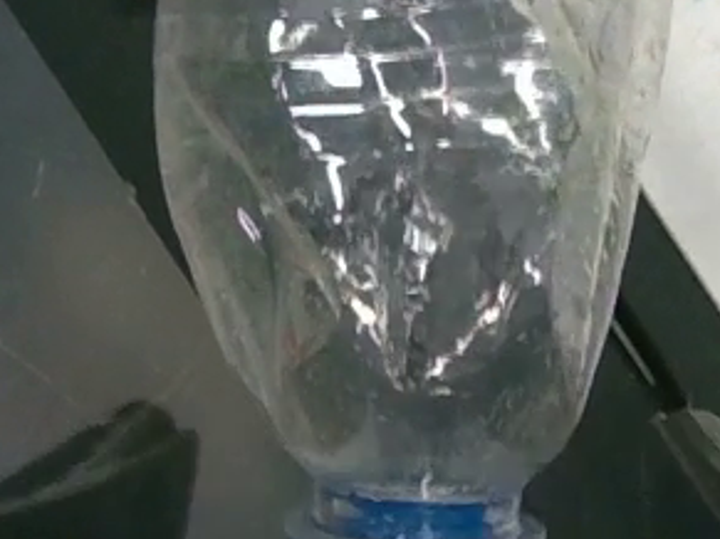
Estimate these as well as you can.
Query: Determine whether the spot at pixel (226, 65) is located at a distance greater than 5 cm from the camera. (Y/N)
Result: Y
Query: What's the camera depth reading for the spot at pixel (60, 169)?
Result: 45.6 cm
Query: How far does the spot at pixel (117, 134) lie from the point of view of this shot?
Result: 44.2 cm
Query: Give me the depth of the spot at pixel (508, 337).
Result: 11.7 cm
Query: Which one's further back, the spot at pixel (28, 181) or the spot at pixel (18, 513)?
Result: The spot at pixel (28, 181)
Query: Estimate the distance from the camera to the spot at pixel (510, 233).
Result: 11.5 cm
